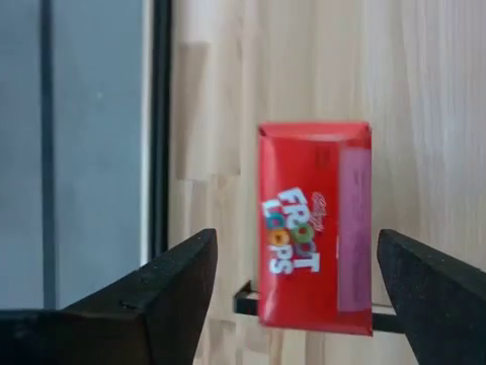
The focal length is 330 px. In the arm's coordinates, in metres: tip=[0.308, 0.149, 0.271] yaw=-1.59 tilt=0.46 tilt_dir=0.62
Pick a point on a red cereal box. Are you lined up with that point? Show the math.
Red cereal box: at (316, 225)
Where the gripper would land: (301, 241)
Gap right in the picture ≈ 0.006 m
Gap up in the picture ≈ 0.005 m
Picture right, in the arm's axes = (cos(yaw), sin(yaw)) = (cos(-1.59), sin(-1.59)) = (-0.019, -1.000)
Picture up, in the arm's axes = (-sin(yaw), cos(yaw)) = (1.000, -0.019)
Move = gap right * picture right + gap up * picture up = 0.006 * (-0.019, -1.000) + 0.005 * (1.000, -0.019) = (0.005, -0.006) m
Target = tip + move = (0.308, 0.149) + (0.005, -0.006) = (0.313, 0.143) m
Distance to move = sqrt(0.005^2 + (-0.006)^2) = 0.008 m
Lined up (within 0.02 m)? 0.008 < 0.02, so yes
